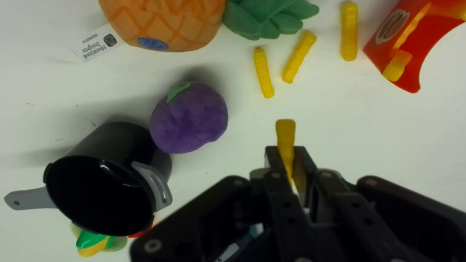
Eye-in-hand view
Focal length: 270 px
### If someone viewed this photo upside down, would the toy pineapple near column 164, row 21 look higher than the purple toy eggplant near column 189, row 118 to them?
No.

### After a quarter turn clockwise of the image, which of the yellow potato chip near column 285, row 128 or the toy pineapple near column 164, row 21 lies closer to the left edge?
The yellow potato chip.

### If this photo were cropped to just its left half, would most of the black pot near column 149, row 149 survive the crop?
Yes.

